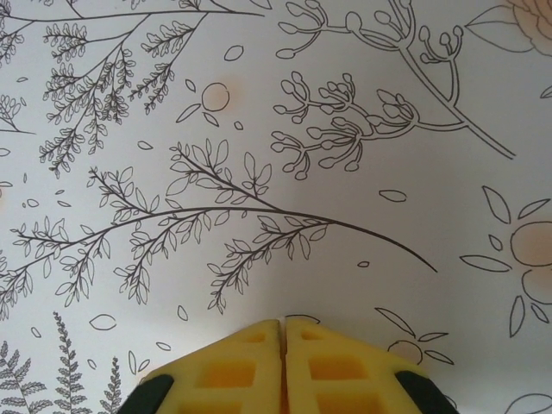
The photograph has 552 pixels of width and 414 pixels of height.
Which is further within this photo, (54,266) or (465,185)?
(54,266)

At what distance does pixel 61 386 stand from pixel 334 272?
4.09 inches

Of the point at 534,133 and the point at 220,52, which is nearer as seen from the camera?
the point at 534,133

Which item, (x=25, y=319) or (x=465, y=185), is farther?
(x=25, y=319)

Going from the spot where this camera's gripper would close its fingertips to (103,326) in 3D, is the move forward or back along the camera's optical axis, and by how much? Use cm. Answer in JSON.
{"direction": "forward", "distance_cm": 1.8}

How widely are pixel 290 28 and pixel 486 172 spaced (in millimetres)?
65

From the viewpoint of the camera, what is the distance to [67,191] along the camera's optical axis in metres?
0.12

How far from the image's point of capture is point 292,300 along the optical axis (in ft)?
0.31

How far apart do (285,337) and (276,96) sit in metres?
0.06

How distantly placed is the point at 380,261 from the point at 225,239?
0.04 metres

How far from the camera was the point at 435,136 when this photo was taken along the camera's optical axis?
85 mm

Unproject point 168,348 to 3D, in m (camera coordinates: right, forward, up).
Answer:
(-0.034, 0.105, -0.045)

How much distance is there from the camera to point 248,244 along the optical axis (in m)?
0.10

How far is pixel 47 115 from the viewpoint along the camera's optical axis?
11.7cm

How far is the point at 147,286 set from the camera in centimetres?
10.7

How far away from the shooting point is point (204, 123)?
10.1cm

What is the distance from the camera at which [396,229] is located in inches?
3.44

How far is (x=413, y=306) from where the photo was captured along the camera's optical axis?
0.09 metres

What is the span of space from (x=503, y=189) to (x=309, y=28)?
6.6cm

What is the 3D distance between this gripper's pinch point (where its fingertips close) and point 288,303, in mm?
9

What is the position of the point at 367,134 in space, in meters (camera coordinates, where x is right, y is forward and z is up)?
(0.024, 0.089, 0.019)

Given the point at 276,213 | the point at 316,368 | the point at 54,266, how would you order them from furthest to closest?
the point at 54,266
the point at 276,213
the point at 316,368

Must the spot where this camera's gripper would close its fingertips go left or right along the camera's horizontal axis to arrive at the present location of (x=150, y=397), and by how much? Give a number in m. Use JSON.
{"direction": "left", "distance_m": 0.023}

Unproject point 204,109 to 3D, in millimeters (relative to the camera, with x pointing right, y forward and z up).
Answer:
(-22, 101, 29)

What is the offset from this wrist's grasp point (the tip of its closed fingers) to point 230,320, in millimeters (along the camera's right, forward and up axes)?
(-15, 6, 2)

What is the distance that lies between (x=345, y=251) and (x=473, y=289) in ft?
0.11

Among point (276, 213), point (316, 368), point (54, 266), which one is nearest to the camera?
point (316, 368)
